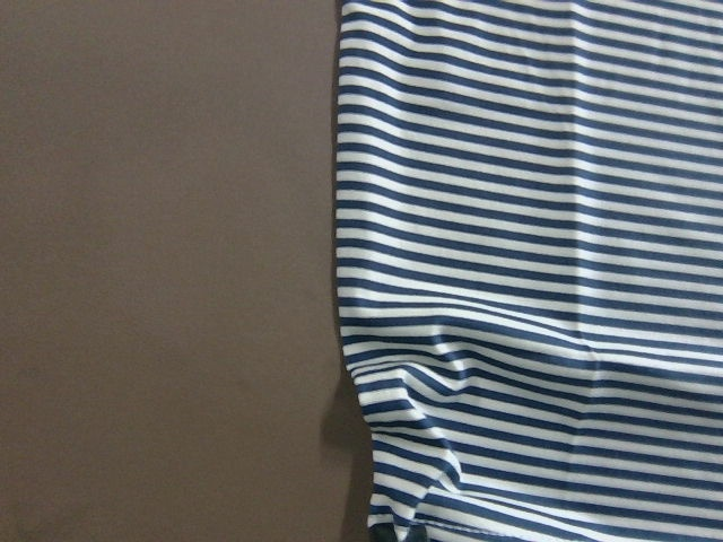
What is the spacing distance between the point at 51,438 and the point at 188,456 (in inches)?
1.62

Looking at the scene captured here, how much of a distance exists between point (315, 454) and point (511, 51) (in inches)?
6.13

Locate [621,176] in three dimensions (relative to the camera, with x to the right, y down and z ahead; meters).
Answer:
(0.094, -0.035, 0.190)

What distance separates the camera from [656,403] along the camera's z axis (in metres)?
0.178

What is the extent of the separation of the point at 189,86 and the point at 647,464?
0.198m

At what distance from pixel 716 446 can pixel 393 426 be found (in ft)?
0.369

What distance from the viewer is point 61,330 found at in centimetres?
16.2

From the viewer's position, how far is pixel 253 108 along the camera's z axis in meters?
0.174

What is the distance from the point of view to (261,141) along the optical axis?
0.174m

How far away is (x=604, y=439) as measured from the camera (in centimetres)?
17.6

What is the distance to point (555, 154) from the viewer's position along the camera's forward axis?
7.35 inches

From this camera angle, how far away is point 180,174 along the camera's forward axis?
0.170m

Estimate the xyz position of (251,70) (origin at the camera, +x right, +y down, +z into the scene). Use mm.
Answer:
(-37, -68, 175)

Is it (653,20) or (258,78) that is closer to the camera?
(258,78)

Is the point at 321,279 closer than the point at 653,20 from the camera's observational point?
Yes

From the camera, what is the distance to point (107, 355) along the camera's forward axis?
16.3 centimetres

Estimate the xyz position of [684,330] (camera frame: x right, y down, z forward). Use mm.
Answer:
(114, 20, 185)

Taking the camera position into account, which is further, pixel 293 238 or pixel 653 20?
pixel 653 20

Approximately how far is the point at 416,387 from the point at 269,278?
0.059 meters

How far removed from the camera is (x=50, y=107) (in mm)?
166

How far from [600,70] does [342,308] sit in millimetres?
129
